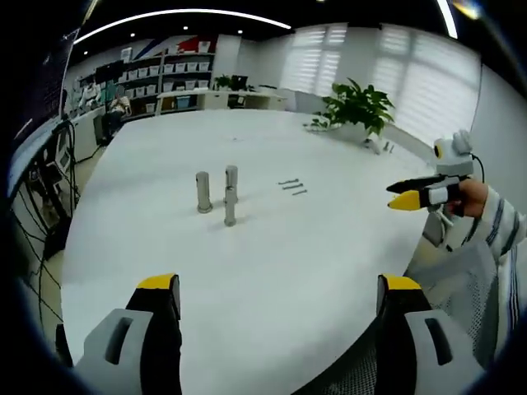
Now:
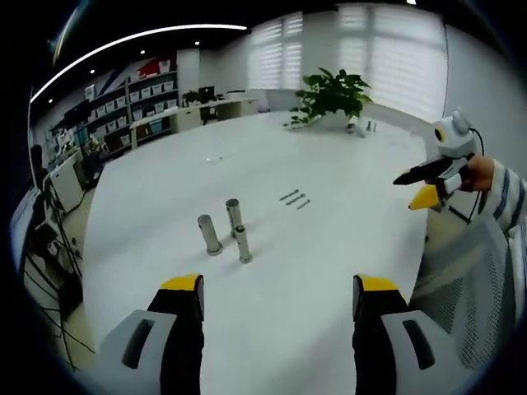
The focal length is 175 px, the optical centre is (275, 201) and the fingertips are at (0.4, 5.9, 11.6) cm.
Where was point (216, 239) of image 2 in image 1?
[208, 198]
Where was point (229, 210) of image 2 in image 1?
[227, 174]
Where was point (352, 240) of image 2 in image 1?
[339, 234]
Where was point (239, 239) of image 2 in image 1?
[227, 197]
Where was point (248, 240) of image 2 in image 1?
[236, 206]
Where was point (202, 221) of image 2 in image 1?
[200, 177]
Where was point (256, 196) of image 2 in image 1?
[257, 174]
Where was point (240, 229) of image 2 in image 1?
[230, 188]
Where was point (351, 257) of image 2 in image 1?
[334, 249]
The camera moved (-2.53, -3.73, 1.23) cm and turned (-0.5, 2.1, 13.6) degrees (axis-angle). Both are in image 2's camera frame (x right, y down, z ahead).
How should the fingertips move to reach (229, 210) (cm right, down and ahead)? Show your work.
Same point in image 1: (227, 174)
Lens distortion: small
With the camera's turn undone = (227, 174) rotated by (0.5, -2.1, -13.6) degrees = (215, 185)
Disparity in y = 185 - 210 = -25 px
Pixels from centre = 185 - 201 = -16 px
Depth = (focal length · move down - pixels from centre · move ahead) / disparity = (175 · (-3.73) - (-16) · 1.23) / (-25) = (-652.75 - (-19.68)) / (-25) = -633.07 / (-25) = 25.3 cm
Right of the camera ≈ -6.8 cm
Down from the camera ≈ 1.2 cm
From the fingertips = (right, down, depth) - fingertips = (-6.8, 1.2, 25.3) - (0.4, 5.9, 11.6) = (-7.2, -4.7, 13.7) cm
Between the fingers? no
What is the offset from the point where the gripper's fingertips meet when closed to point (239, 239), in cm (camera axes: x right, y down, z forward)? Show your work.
Same point in image 1: (227, 197)
Lens distortion: small
With the camera's turn undone = (227, 197) rotated by (0.5, -2.1, -13.6) degrees = (220, 208)
Disparity in y = 208 - 239 = -31 px
Pixels from centre = 208 - 201 = 7 px
Depth = (focal length · move down - pixels from centre · move ahead) / disparity = (175 · (-3.73) - 7 · 1.23) / (-31) = (-652.75 - 8.61) / (-31) = -661.36 / (-31) = 21.3 cm
Right of the camera = (x - centre x) · depth / focal length = (239 - 275) · 21.3 / 175 = -4.4 cm
Down from the camera = (y - centre y) · depth / focal length = (239 - 201) · 21.3 / 175 = 4.6 cm
From the fingertips = (right, down, depth) - fingertips = (-4.4, 4.6, 21.3) - (0.4, 5.9, 11.6) = (-4.8, -1.3, 9.7) cm
Between the fingers? no
